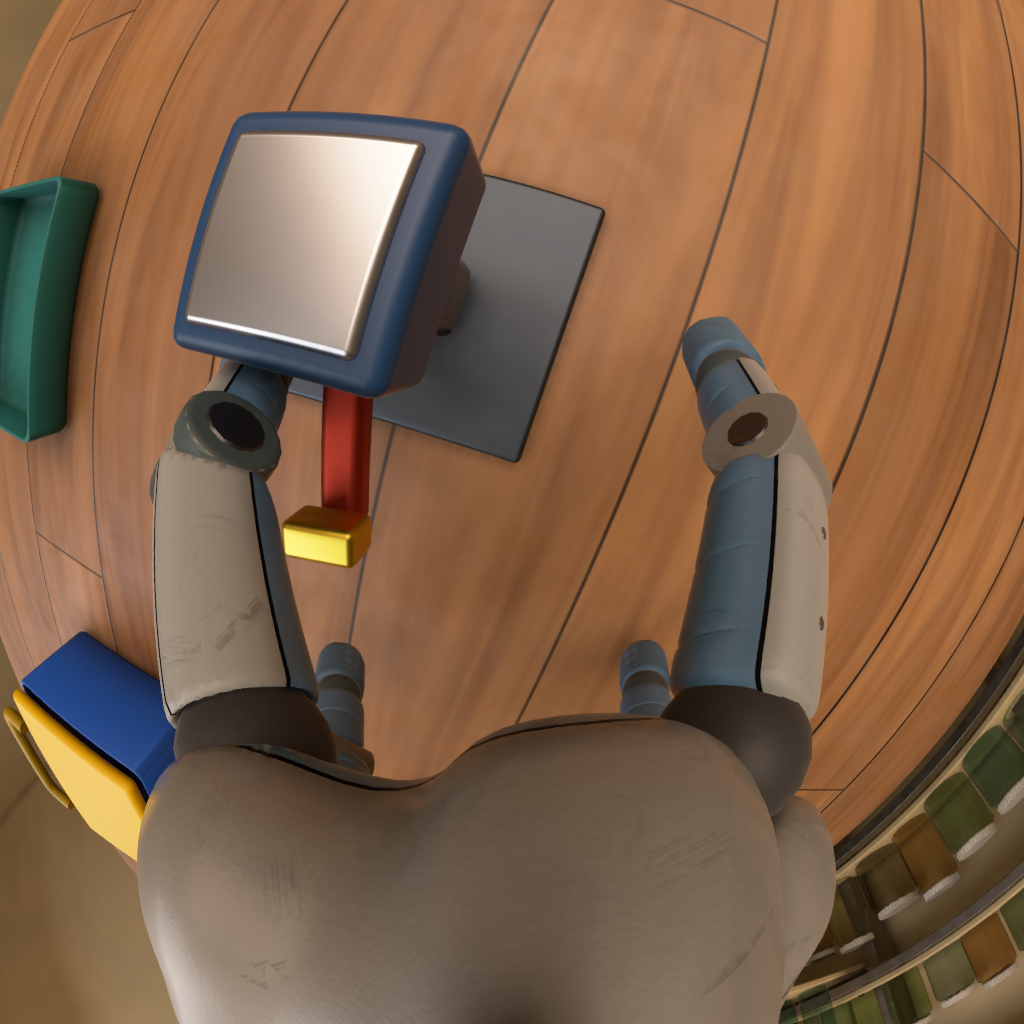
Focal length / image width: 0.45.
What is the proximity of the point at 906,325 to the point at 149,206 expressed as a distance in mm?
391

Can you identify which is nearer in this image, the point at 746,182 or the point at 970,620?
the point at 746,182

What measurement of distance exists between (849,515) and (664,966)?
232mm

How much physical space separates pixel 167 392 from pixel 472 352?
16.4 cm

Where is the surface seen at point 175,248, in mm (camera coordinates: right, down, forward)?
(-168, -132, 158)

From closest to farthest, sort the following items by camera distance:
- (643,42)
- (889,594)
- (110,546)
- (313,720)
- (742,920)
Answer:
1. (742,920)
2. (313,720)
3. (643,42)
4. (889,594)
5. (110,546)

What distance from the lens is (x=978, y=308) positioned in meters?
0.138

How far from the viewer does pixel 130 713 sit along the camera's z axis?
0.217m

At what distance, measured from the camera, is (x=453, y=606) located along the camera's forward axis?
213mm

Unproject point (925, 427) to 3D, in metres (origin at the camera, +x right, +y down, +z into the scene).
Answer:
(0.215, -0.044, 0.166)

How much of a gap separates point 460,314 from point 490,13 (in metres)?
0.154

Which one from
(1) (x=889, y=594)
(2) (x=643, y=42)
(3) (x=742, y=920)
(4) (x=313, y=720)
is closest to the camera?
(3) (x=742, y=920)

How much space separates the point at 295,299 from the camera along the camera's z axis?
6.5 cm

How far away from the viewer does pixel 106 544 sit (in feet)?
0.721

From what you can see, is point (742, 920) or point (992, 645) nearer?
point (742, 920)

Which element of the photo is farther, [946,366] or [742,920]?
[946,366]

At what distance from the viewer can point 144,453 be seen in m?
0.196

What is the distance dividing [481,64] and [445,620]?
25.9cm

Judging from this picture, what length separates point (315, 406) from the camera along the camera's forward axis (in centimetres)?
18.4

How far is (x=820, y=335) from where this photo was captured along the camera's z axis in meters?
0.158

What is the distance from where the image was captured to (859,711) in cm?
22.9

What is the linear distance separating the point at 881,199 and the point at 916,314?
0.195 feet

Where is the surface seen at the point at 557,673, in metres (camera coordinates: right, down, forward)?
(0.023, 0.083, 0.223)
